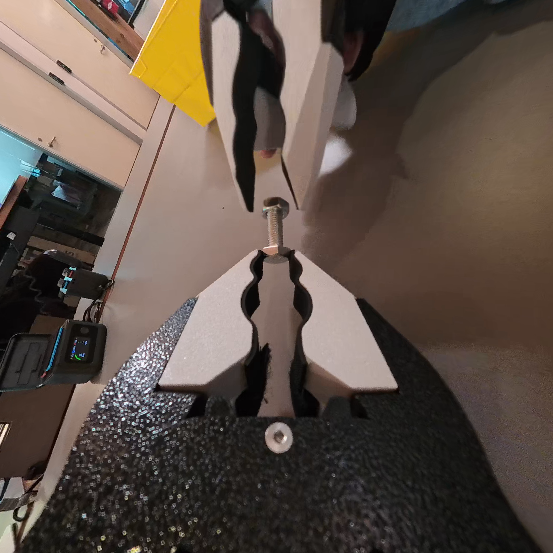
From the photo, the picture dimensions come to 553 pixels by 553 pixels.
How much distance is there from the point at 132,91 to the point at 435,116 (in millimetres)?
5335

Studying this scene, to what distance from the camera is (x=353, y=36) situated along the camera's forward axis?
127mm

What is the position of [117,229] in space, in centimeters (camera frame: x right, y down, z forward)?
(-34.9, -10.3, 50.8)

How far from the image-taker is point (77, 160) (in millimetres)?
3199

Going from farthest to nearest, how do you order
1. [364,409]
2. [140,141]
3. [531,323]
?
[140,141]
[531,323]
[364,409]

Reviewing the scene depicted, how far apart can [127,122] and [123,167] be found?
2.395ft

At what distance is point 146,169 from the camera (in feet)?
1.693

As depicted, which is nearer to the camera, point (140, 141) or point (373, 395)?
point (373, 395)

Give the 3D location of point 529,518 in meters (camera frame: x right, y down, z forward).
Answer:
(0.079, 0.075, 0.072)

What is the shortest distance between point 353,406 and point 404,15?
0.215 m

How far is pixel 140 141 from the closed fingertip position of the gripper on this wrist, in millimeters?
4859

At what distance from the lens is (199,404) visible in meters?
0.062

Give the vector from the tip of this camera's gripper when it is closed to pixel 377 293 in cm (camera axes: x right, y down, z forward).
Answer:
(5.3, 2.4, -2.9)

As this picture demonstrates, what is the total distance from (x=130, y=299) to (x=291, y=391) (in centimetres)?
29.6

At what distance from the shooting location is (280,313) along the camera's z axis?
0.522ft

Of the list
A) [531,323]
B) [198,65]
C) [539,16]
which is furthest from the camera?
[198,65]

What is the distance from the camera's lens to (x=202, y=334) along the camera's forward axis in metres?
0.078

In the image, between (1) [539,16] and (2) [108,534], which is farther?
(1) [539,16]

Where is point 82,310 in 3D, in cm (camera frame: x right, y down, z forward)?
(-39.4, 7.0, 47.1)

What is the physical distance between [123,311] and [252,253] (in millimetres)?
299

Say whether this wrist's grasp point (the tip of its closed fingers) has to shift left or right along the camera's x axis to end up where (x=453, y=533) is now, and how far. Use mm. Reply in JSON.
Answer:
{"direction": "right", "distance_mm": 29}

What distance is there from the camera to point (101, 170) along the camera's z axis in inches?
134.22

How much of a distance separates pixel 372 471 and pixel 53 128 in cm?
462.9

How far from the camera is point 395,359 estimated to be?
7.1cm

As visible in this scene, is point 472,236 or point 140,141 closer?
point 472,236

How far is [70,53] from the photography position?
321.6cm

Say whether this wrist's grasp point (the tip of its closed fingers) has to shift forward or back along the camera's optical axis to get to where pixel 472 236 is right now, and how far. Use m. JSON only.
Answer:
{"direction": "back", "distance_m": 0.047}
